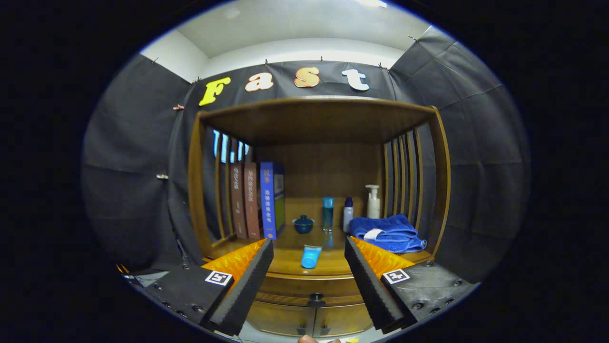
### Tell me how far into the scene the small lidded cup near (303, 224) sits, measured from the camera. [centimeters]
50.6 centimeters

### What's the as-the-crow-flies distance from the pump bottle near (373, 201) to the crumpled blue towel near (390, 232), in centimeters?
18.5 centimeters

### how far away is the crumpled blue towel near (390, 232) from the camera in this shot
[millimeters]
316 millimeters

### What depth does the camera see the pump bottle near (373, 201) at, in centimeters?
48.9 centimeters

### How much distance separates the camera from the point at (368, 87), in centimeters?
102.4 centimeters

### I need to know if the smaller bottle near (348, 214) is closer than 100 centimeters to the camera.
Yes

